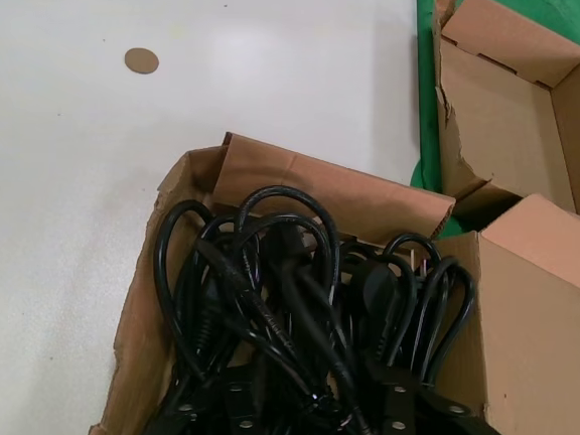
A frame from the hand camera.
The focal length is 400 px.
farther object (the spot at 108,356 | the spot at 494,98) ... The spot at 494,98
more distant: the spot at 129,247 or the spot at 489,102 ... The spot at 489,102
depth reading for the spot at 345,54 ... 40 cm
depth reading for the spot at 36,408 ... 20 cm
camera range to the spot at 486,394 ... 25 cm
the spot at 486,394 distance from the spot at 36,408 ... 26 cm
